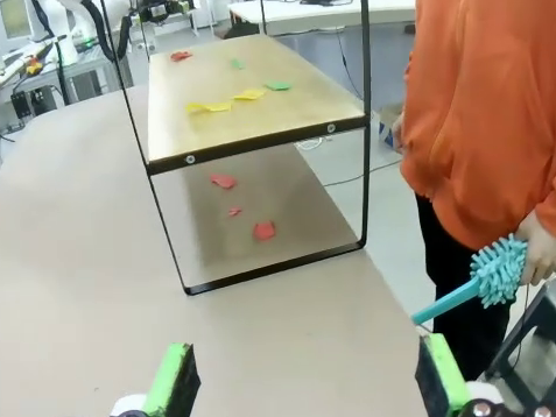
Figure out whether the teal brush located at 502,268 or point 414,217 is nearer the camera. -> The teal brush located at 502,268.
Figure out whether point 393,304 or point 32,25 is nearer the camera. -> Point 393,304.
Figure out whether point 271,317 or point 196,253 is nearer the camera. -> Point 271,317.
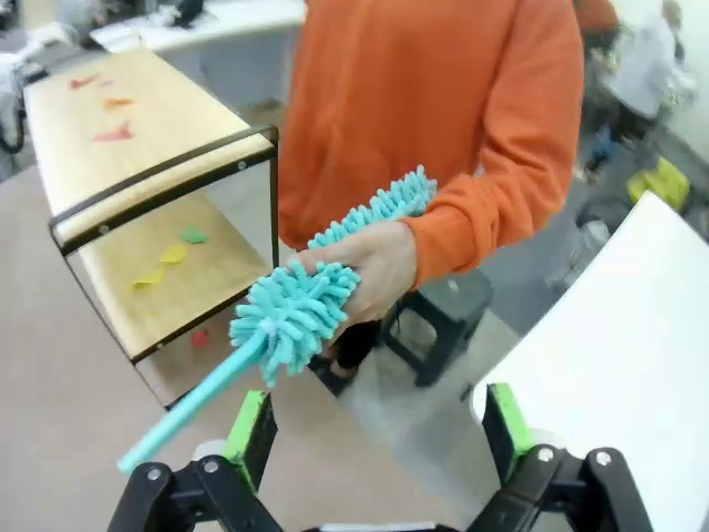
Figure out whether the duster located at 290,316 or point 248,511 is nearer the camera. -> Point 248,511.
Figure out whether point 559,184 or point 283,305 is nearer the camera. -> Point 283,305.
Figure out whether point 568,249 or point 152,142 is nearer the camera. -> Point 152,142.
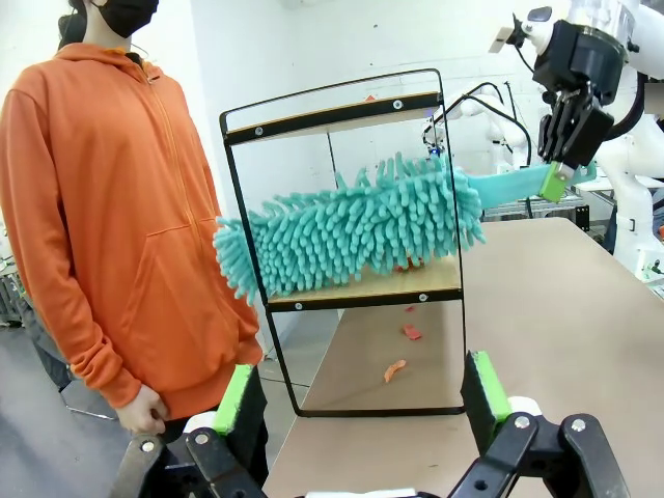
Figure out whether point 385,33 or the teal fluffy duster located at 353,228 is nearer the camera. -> The teal fluffy duster located at 353,228.
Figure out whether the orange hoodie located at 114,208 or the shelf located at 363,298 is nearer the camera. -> The shelf.
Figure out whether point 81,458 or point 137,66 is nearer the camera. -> Point 137,66.
